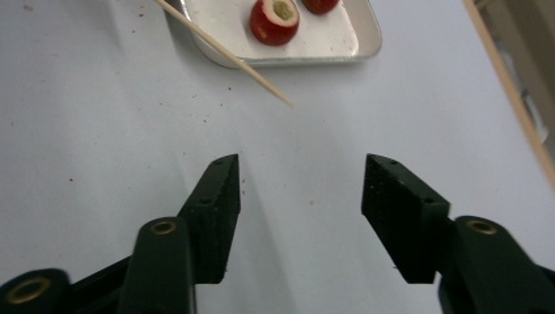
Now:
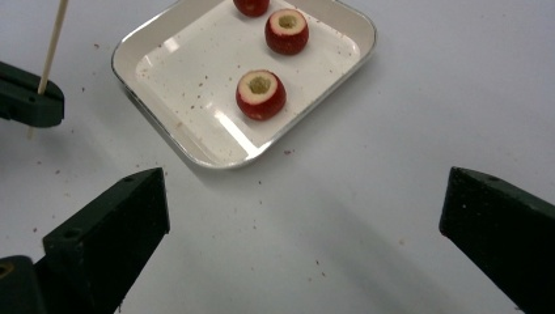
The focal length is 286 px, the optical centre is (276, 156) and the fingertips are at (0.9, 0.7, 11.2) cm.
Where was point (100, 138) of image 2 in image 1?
out of view
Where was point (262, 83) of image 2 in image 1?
[284, 11]
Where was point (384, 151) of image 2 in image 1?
[333, 133]
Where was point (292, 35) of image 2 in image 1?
out of view
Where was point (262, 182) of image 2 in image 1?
[231, 90]
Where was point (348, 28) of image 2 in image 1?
[360, 29]
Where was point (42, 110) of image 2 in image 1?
out of view
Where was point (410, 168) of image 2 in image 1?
[344, 156]
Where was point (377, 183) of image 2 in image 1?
[317, 152]
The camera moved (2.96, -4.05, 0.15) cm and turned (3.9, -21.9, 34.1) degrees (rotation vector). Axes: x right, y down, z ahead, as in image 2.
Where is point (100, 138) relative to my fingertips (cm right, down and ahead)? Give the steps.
Same point in image 1: out of view, so can't triangulate
Depth by eye ≈ 19.9 cm
Right of the camera ≈ -12.4 cm
Down from the camera ≈ -1.3 cm
From the fingertips = (right, down, depth) - fingertips = (-12.4, -1.3, 19.9) - (0.9, 0.7, 11.2) = (-13.3, -2.0, 8.7) cm
Between the fingers? no
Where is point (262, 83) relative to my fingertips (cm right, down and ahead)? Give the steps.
Same point in image 1: (284, 11)
Lens distortion: small
With the camera's turn undone = (284, 11) rotated by (-3.9, 21.9, -34.1) degrees = (310, 19)
Parallax in y = 19 - 83 = -64 px
Pixels from centre = 19 - 156 = -137 px
Depth = (focal length * move down - pixels from centre * move ahead) / parallax = (286 * (-4.05) - (-137) * 0.15) / (-64) = (-1158.3 - (-20.55)) / (-64) = -1137.75 / (-64) = 17.8 cm
Right of the camera = (x - centre x) * depth / focal length = (262 - 276) * 17.8 / 286 = -0.9 cm
Down from the camera = (y - centre y) * depth / focal length = (83 - 156) * 17.8 / 286 = -4.5 cm
From the fingertips = (right, down, depth) - fingertips = (-0.9, -4.5, 17.8) - (0.9, 0.7, 11.2) = (-1.8, -5.2, 6.6) cm
Between the fingers? no
